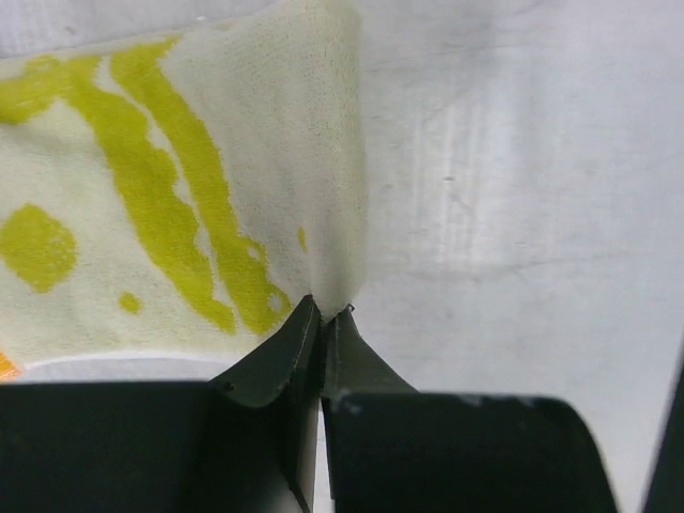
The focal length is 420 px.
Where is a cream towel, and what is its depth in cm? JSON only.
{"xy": [184, 182], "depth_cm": 16.7}
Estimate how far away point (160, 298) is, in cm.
18.2
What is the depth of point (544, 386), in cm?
21.1
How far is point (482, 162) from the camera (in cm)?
17.4
